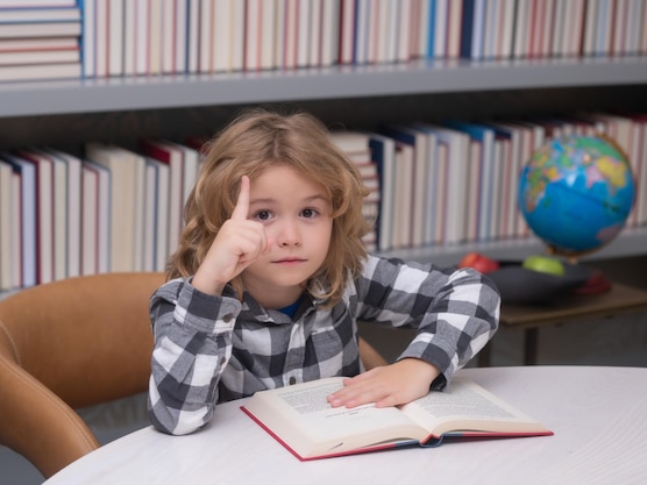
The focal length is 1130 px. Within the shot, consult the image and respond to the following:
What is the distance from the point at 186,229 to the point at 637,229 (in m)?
1.60

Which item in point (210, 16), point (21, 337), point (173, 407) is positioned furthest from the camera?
point (210, 16)

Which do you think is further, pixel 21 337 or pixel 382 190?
pixel 382 190

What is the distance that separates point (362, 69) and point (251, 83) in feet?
0.91

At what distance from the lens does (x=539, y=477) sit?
45.7 inches

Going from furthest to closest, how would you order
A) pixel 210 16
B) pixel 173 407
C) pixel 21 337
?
pixel 210 16, pixel 21 337, pixel 173 407

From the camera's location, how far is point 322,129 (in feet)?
5.01

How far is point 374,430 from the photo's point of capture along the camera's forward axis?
1.20m

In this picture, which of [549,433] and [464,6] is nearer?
[549,433]

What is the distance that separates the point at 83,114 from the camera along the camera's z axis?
7.99 feet

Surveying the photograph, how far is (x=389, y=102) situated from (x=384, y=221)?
1.27 ft

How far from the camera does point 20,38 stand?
2111 millimetres

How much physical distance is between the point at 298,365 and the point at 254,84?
2.84ft

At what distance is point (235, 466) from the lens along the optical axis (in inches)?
46.0

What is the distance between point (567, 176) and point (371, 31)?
0.52 m

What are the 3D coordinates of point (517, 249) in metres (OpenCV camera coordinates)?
(0.44, 0.02, 2.59)

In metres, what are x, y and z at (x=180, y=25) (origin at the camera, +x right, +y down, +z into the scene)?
(-0.28, -0.43, 2.23)

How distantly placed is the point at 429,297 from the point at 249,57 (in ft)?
3.01

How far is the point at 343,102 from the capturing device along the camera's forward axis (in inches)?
106

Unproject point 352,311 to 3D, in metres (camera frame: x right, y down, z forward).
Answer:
(0.04, 0.10, 1.57)

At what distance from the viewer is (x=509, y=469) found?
1179 mm

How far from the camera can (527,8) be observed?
2.59 metres

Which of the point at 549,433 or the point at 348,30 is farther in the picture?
the point at 348,30
